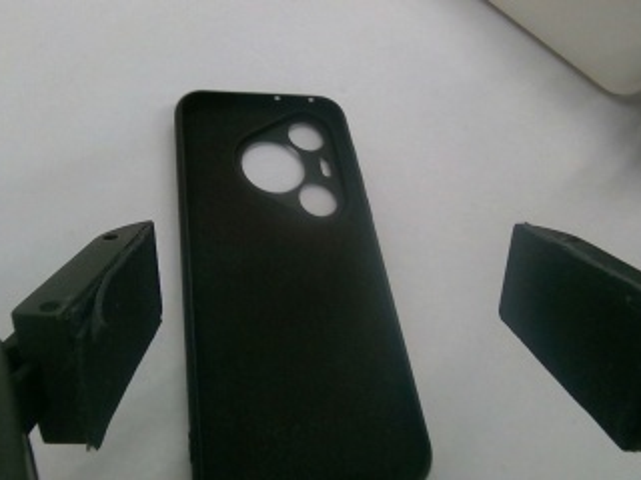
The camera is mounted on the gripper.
In this image, which is closer: the cut-out at pixel <273, 169> or the black phone case at pixel <305, 413>?
(1) the black phone case
(2) the cut-out
(1) the black phone case
0.06 m of clearance, enough for the cut-out at pixel <273, 169>?
(1) No
(2) Yes
(2) Yes
